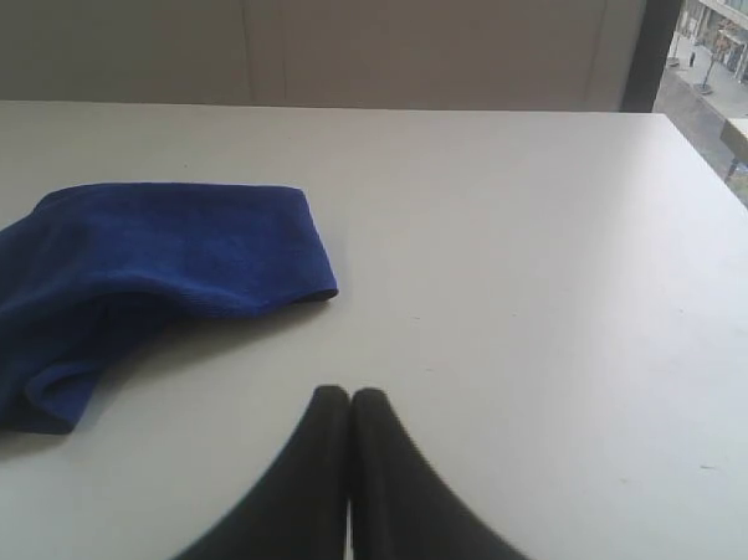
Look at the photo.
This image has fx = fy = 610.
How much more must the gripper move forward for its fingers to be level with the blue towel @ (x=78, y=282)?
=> Something like 21.3 centimetres.
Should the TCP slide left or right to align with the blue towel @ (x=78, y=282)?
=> Left for the blue towel @ (x=78, y=282).
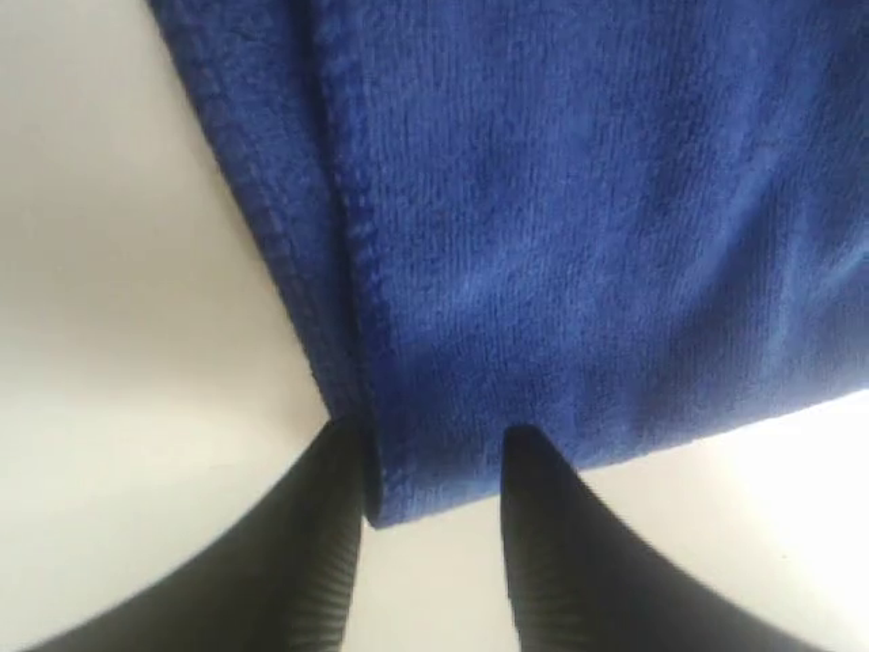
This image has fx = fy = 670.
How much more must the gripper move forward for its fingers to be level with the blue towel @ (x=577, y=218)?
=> Something like 2.1 centimetres.
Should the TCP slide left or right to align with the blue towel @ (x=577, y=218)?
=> Right for the blue towel @ (x=577, y=218).
